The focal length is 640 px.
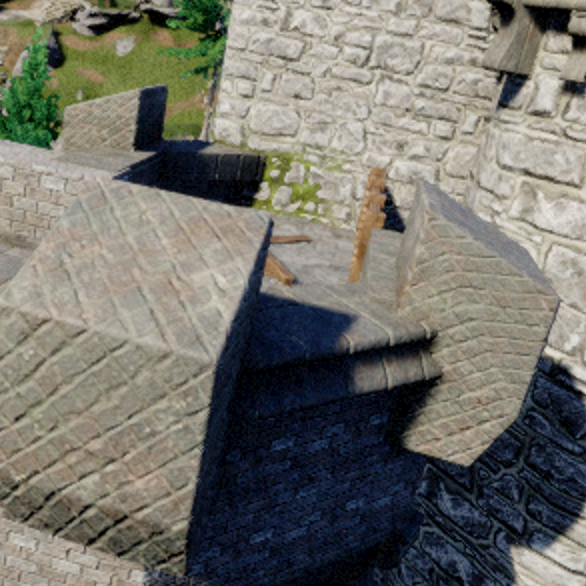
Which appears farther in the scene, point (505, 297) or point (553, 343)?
point (553, 343)

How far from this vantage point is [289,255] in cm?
990

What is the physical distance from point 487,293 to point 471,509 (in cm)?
626

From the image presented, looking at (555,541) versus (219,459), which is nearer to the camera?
(219,459)

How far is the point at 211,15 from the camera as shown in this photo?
24.0 meters

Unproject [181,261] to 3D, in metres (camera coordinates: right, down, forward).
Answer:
(-0.71, -0.21, 3.93)

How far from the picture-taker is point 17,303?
352 cm

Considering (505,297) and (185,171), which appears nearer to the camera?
(505,297)

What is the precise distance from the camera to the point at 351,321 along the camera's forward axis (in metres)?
5.52

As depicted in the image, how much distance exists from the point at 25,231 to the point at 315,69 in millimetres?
5655

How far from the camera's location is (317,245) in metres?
10.7

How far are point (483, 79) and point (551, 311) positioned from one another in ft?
20.8

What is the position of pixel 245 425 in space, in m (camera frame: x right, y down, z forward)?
(-0.39, 0.99, 4.98)

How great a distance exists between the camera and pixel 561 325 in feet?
30.4

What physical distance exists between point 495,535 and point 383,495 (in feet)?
15.4

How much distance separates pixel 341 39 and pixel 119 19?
28354 millimetres

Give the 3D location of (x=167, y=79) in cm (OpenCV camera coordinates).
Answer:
(-678, -1144, 3273)

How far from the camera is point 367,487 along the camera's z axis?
252 inches

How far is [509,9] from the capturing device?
8.88m

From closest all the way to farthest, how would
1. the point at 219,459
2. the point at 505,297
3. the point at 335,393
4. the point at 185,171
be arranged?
the point at 219,459, the point at 335,393, the point at 505,297, the point at 185,171

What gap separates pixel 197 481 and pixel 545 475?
7342mm

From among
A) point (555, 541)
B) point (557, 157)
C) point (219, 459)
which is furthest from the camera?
point (555, 541)

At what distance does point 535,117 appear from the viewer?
9194 millimetres
